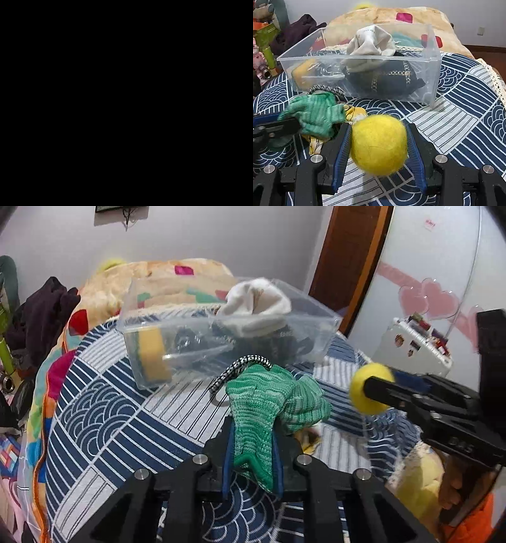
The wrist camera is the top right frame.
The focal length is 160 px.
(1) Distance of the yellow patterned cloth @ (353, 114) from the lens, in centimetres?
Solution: 20.0 centimetres
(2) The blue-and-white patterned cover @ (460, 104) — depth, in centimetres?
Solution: 21.6 centimetres
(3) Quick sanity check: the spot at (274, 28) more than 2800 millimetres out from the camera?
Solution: nope
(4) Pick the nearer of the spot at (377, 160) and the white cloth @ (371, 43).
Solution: the spot at (377, 160)
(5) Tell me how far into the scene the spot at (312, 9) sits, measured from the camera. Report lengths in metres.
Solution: 1.418 metres
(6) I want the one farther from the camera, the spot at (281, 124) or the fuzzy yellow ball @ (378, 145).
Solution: the spot at (281, 124)
